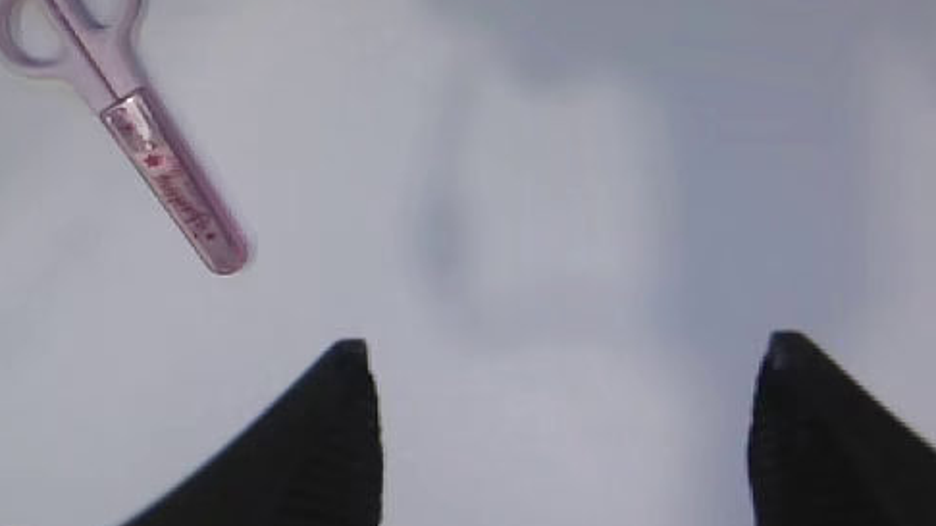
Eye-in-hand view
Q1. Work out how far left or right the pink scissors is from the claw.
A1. Close to 153 mm to the left.

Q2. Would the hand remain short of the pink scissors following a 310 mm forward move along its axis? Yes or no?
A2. No

